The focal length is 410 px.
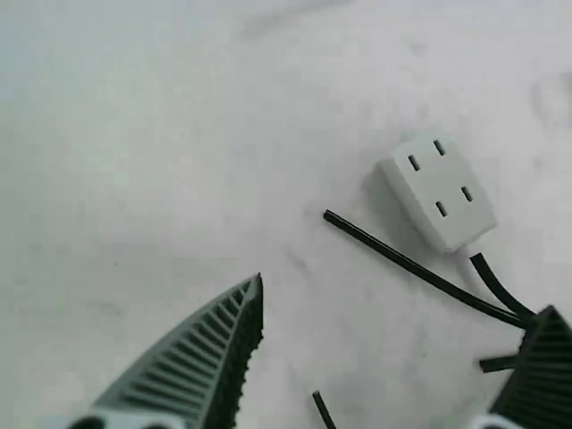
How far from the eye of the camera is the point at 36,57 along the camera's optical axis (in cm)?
17.2

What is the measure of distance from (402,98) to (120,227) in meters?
0.130

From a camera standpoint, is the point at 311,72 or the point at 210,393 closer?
the point at 210,393

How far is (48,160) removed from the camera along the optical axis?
6.90 inches

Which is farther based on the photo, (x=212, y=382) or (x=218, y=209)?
(x=218, y=209)

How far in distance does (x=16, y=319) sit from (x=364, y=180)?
0.163 metres

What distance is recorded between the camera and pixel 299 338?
0.575 feet

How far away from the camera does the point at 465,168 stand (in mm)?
157

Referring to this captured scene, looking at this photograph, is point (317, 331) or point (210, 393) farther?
point (317, 331)

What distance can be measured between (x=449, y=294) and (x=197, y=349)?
119 mm

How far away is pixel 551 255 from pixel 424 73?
9.2 cm

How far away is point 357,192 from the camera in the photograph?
169mm

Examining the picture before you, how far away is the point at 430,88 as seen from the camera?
0.164 metres

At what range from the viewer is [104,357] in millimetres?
179

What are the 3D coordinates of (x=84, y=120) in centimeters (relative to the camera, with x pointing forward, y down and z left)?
(17.4, -3.8, 8.2)

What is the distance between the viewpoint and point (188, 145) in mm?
172

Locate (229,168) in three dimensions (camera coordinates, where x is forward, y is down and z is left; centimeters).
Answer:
(17.2, -1.8, 2.0)

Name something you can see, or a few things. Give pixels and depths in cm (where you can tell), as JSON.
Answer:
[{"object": "black cable", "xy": [411, 262]}, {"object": "white four-slot outlet block", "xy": [437, 189], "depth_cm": 15.7}]
